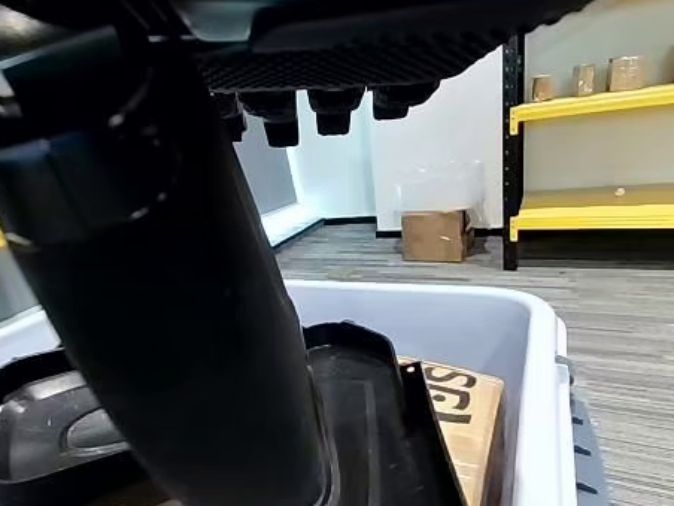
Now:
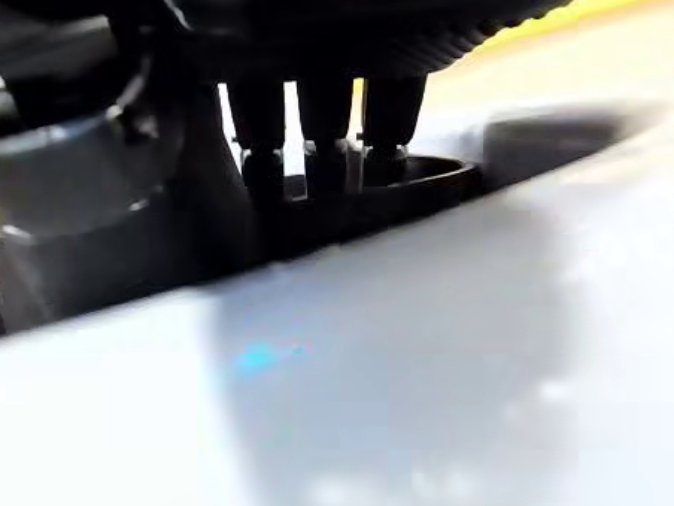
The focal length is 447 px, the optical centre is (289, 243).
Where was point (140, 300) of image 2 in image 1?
out of view
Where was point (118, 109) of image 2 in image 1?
moved
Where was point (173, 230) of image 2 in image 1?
moved
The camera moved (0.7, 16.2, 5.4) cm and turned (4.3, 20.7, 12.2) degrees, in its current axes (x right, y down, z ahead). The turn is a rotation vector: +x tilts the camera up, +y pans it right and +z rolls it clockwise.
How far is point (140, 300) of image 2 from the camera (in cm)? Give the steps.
Same point in image 1: out of view, so can't triangulate
Depth ≈ 6.5 cm
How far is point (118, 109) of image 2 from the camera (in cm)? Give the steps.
Same point in image 1: it moved, so can't triangulate
Depth ≈ 5.4 cm
